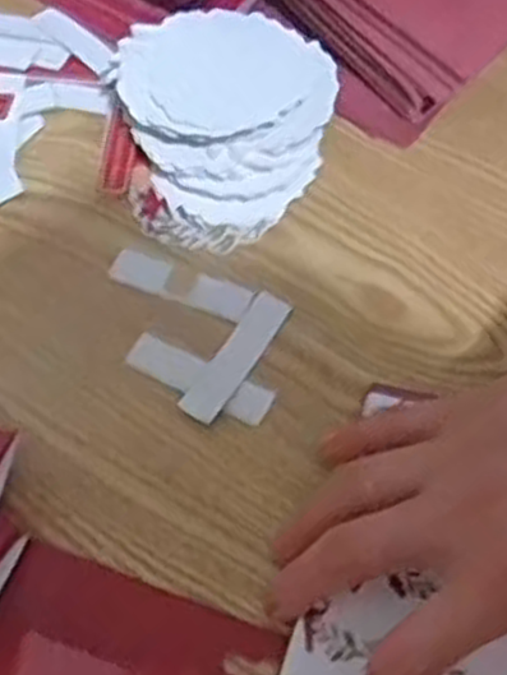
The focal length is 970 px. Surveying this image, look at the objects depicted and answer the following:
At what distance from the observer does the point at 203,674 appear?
33.4cm

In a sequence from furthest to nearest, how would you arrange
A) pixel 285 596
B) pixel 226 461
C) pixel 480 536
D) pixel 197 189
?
1. pixel 197 189
2. pixel 226 461
3. pixel 285 596
4. pixel 480 536

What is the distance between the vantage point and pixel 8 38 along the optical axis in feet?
1.468

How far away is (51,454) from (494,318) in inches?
6.99

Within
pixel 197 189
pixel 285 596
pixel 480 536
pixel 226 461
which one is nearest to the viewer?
pixel 480 536

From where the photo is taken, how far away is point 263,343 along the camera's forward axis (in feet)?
1.243

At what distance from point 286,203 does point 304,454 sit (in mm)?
109

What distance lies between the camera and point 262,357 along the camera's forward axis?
377mm

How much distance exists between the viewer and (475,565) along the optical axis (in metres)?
0.276

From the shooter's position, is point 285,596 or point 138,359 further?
point 138,359

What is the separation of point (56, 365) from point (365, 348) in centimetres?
12.0

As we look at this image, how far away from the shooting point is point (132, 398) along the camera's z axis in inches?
14.80

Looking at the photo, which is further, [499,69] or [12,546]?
[499,69]

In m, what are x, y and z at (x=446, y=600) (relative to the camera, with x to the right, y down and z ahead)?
(0.055, 0.075, 0.280)

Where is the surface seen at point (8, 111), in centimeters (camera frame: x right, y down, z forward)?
(-10.8, -10.0, 43.0)

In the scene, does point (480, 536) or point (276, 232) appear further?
point (276, 232)

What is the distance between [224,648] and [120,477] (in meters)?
0.071

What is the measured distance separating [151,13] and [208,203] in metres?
0.105

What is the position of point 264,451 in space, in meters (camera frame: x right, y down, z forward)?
(0.005, 0.042, 0.363)

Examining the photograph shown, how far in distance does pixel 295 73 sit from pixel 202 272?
94 millimetres

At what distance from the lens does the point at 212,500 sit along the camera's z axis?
35.7 centimetres

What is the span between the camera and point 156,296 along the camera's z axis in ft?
1.286

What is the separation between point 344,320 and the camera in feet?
1.254
